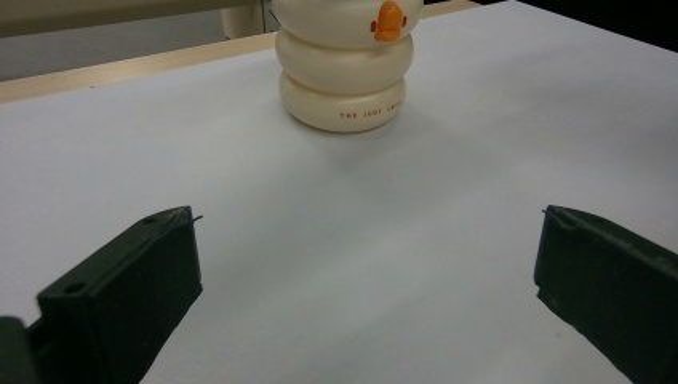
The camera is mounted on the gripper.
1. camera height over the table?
Roughly 16cm
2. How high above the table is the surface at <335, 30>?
Roughly 8cm
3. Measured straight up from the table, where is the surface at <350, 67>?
Roughly 6cm
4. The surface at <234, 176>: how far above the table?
Roughly 0cm
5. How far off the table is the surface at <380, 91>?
Roughly 4cm
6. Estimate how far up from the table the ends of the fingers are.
Roughly 8cm
